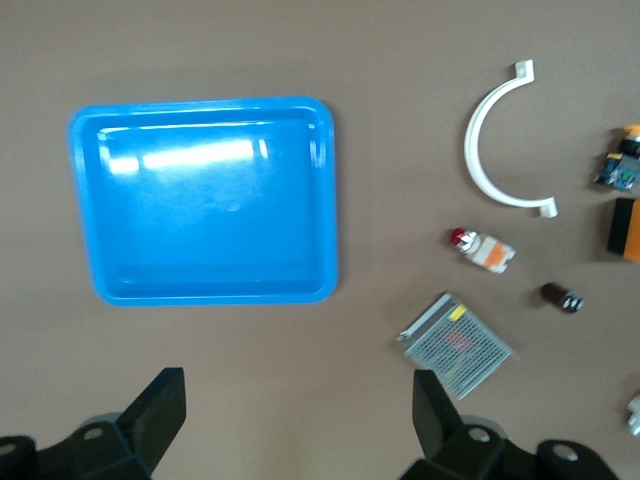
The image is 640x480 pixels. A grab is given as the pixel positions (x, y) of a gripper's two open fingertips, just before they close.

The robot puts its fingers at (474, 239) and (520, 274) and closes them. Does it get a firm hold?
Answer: No

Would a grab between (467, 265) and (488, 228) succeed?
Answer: Yes

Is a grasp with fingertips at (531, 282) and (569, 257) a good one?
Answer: No

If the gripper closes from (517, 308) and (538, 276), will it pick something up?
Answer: No

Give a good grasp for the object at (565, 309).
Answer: [[546, 311], [569, 280]]

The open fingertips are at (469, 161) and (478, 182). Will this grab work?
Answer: No

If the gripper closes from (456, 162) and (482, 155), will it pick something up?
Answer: Yes

